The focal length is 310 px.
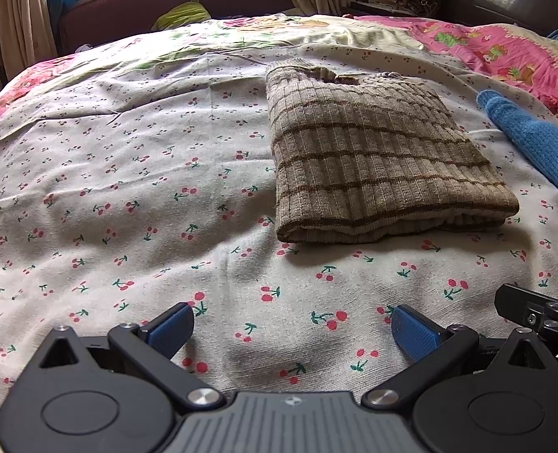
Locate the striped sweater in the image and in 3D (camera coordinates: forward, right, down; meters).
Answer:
(376, 156), at (0.210, 0.070, -0.051)

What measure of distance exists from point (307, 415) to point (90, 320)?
0.155 m

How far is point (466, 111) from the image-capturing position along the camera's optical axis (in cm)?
32.5

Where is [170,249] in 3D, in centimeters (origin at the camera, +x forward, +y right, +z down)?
(20.8, -7.7, 1.6)

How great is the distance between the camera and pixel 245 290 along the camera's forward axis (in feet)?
0.569

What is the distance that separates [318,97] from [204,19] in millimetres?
1721

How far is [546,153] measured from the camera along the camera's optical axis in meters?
0.234

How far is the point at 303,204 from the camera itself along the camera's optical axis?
0.192m

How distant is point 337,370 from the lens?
0.421 ft

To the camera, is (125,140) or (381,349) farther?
(125,140)

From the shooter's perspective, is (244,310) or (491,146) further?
(491,146)

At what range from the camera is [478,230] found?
20.3cm

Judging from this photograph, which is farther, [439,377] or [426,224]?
[426,224]

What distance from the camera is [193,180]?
0.797ft

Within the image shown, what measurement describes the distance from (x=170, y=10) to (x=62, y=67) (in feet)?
3.730

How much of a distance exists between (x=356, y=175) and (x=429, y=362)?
6.11 inches

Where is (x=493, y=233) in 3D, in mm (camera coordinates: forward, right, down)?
(200, 169, 4)

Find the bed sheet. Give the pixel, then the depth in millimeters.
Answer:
(127, 181), 254 millimeters

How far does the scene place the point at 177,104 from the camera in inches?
14.25
